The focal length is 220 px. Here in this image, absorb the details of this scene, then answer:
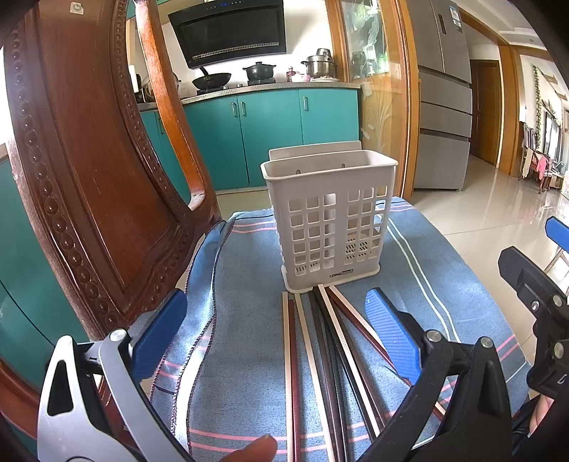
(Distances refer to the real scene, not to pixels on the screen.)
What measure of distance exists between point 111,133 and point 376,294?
27.5 centimetres

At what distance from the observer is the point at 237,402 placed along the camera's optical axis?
0.535ft

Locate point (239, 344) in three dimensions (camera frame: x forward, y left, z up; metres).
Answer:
(0.226, 0.041, -0.132)

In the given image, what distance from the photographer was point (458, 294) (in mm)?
214

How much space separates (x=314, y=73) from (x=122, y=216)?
191.8 cm

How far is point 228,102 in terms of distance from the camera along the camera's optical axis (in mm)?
1342

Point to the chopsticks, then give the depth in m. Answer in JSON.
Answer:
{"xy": [324, 355], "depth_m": 0.197}

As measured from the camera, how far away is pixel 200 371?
192 millimetres

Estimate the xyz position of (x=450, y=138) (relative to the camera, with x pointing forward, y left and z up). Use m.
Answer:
(1.225, -1.421, 0.740)

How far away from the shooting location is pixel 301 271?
280mm

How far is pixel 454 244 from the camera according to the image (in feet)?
3.082

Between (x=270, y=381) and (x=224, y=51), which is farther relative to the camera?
(x=224, y=51)

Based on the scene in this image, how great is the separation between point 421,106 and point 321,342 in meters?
1.704

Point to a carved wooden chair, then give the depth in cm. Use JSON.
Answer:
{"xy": [92, 185], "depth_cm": 14.4}

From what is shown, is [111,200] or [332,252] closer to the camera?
[111,200]

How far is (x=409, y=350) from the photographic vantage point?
0.199 feet

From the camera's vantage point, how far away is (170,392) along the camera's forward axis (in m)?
0.164

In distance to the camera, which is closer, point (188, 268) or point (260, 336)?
point (260, 336)

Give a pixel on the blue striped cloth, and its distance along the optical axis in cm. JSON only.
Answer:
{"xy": [245, 284], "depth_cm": 30.7}

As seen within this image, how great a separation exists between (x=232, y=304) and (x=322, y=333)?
0.407 feet

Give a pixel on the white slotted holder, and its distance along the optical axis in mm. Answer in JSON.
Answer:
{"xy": [329, 217], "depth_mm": 247}
